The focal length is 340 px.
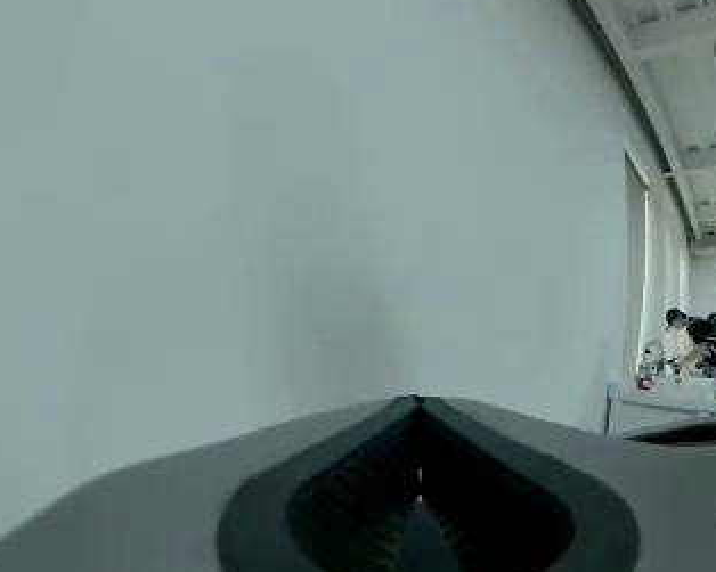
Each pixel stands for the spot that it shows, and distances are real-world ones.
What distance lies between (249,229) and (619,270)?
1.744 metres

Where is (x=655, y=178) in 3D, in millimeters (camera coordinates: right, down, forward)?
(2831, -965, 2445)

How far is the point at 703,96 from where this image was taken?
5.054 ft

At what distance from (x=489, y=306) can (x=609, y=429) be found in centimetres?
116.8

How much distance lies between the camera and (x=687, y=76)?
1442 mm

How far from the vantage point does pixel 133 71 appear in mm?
376

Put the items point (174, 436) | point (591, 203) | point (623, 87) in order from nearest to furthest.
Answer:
point (174, 436) → point (591, 203) → point (623, 87)

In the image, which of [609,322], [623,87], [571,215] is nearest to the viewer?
[571,215]

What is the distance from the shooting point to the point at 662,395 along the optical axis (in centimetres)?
115.5

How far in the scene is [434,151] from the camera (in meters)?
0.692

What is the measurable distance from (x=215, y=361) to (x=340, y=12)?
64.0cm

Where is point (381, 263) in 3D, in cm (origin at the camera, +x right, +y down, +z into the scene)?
(4.3, -4.1, 62.4)

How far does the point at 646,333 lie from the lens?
2.493 meters

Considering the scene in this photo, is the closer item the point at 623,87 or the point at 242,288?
the point at 242,288

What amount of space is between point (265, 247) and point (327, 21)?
0.428 m

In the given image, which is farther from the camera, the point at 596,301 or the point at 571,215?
the point at 596,301

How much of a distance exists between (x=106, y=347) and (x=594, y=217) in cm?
160.6

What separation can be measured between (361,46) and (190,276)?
0.512 m

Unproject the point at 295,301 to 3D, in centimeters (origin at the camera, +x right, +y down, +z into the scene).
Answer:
(-9.6, 2.5, 53.4)

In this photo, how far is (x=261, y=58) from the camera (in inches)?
18.53

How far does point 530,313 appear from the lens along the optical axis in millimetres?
925

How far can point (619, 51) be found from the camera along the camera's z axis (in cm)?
132.2

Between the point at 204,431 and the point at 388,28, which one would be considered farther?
the point at 388,28
